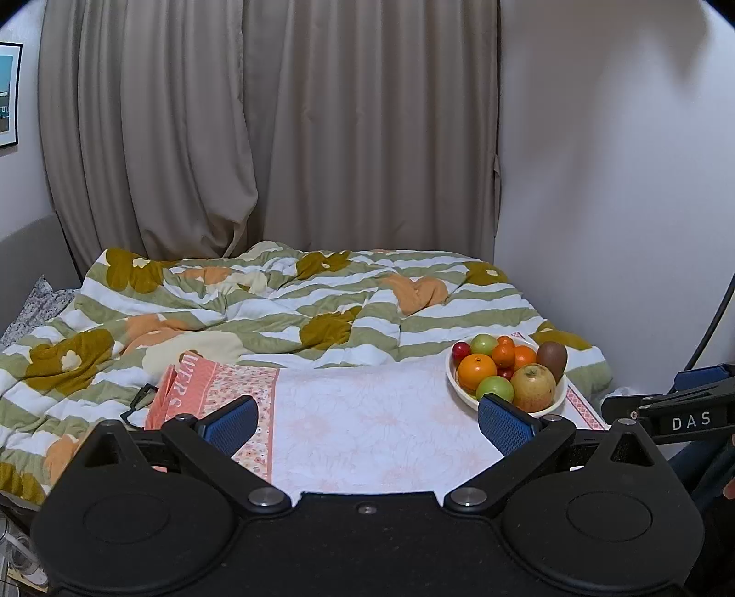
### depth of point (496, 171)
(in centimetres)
Roughly 138.5 centimetres.

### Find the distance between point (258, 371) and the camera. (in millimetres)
Roughly 574 millimetres.

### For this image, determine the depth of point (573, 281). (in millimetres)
Roughly 1054 millimetres.

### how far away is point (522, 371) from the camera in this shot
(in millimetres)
Roughly 452 millimetres.

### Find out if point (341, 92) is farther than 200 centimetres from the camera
No.

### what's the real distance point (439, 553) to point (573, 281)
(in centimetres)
Roughly 124.9 centimetres.

